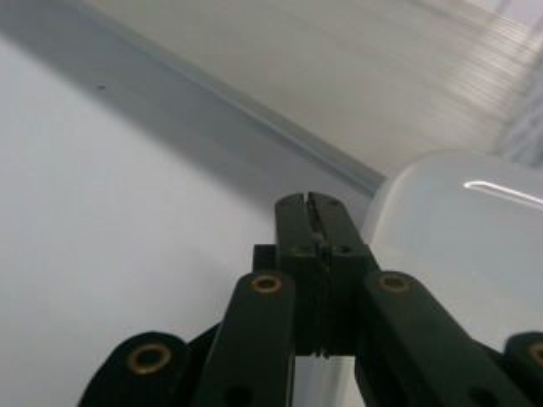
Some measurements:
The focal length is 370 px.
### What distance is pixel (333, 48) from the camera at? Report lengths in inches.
8.1 in

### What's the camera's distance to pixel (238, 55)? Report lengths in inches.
7.9 in

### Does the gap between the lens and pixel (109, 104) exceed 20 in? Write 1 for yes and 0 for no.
0

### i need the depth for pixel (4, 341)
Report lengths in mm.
143 mm

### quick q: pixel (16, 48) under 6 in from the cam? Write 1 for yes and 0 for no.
0

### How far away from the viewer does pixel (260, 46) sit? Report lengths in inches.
8.0 in

